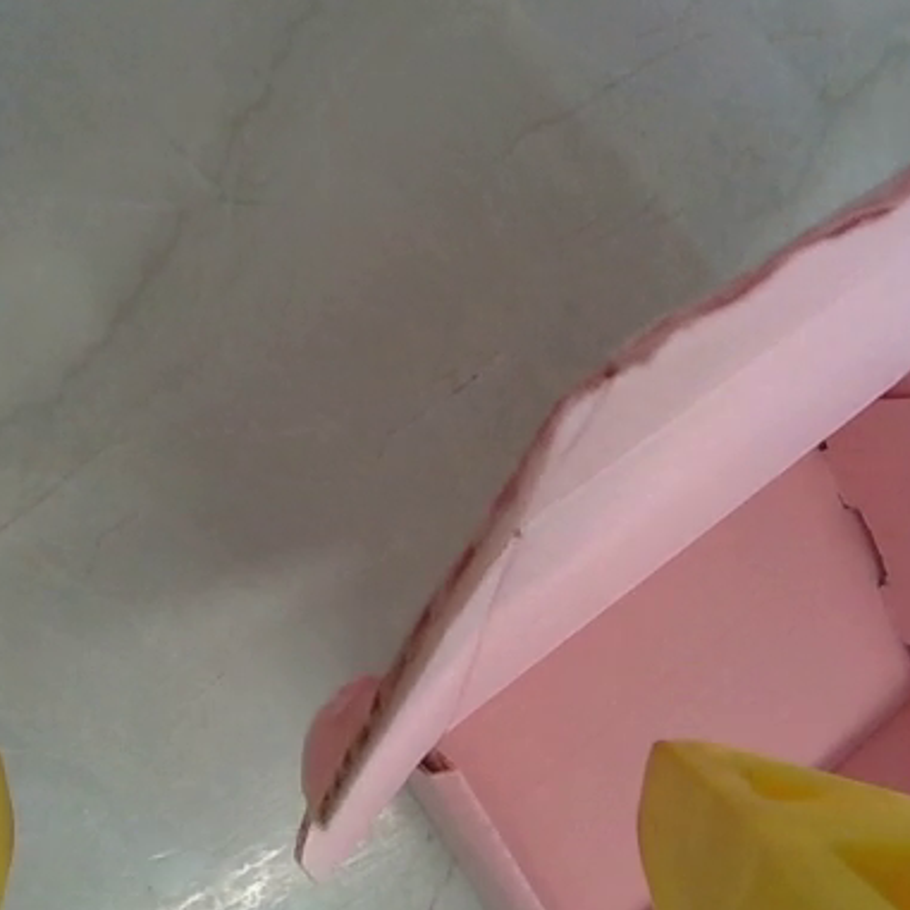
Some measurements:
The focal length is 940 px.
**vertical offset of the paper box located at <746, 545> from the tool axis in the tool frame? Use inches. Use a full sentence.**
The up/down move of the end effector in its own frame that lines it up with the paper box located at <746, 545> is 2.5 inches down.

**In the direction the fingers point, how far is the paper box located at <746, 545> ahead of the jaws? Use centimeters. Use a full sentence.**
Measured along the approach axis, the fingertips are short of the paper box located at <746, 545> by 14.6 centimeters.

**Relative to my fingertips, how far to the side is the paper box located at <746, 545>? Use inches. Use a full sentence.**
The lateral offset of the paper box located at <746, 545> from the gripper fingertips is 4.6 inches to the right.

